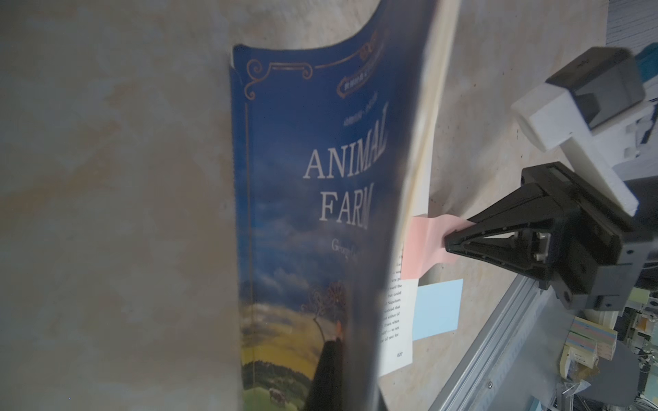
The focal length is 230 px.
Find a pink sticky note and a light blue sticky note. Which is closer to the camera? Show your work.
Pink sticky note: pixel (423, 251), depth ≈ 19.1 cm
Light blue sticky note: pixel (437, 297), depth ≈ 22.7 cm
Depths: 19.1 < 22.7
Answer: pink sticky note
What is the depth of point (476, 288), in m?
0.284
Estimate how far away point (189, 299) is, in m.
0.115
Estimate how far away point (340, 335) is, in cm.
8.4
